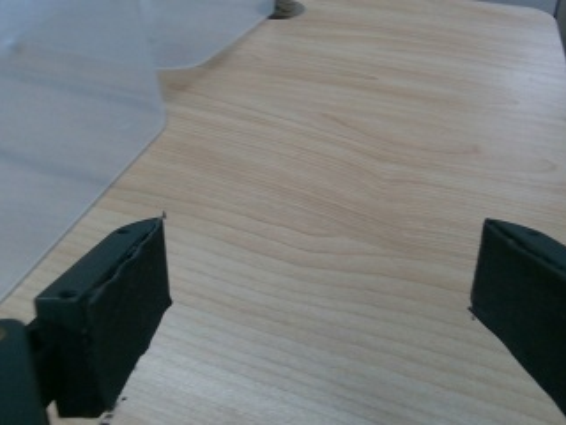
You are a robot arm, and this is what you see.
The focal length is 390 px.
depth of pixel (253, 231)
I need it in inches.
The depth is 7 inches.
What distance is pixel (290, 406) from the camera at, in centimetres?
Its depth is about 14 centimetres.
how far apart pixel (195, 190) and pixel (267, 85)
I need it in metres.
I get 0.11 metres.
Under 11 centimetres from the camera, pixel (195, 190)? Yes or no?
no
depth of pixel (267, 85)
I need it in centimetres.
The depth is 28 centimetres.
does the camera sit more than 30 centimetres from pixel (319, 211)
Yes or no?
no
